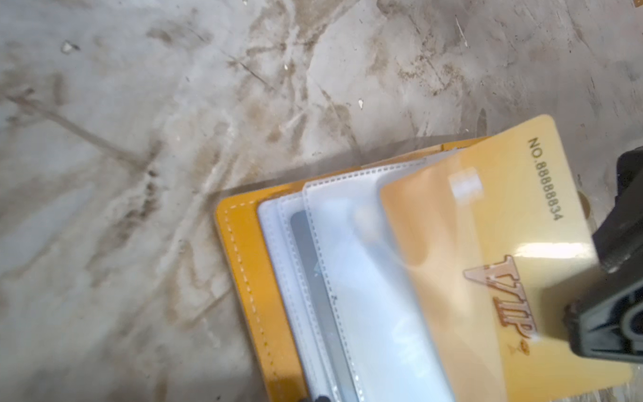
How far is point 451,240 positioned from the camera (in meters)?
0.10

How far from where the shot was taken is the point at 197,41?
4.41 inches

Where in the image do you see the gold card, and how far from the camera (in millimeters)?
(478, 244), 105 millimeters

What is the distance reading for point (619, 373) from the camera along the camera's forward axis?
0.324 feet

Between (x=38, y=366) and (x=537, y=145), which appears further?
(x=537, y=145)

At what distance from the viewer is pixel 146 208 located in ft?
0.29

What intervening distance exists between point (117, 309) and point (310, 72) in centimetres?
10.5

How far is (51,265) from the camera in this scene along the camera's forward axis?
0.242 ft

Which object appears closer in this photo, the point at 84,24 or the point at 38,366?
the point at 38,366

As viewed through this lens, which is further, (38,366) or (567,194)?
(567,194)

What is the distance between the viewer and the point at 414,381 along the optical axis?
3.97 inches

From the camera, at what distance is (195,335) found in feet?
0.28

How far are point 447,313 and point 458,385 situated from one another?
0.02m

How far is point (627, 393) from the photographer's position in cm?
21.2

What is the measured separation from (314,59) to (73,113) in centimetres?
8.8

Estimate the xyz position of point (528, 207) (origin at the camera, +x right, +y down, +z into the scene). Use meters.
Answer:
(0.065, 0.002, 0.102)

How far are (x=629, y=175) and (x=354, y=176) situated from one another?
127mm

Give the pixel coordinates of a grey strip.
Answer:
[308,259]

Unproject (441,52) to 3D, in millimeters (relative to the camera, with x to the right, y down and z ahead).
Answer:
(67, -77, 193)
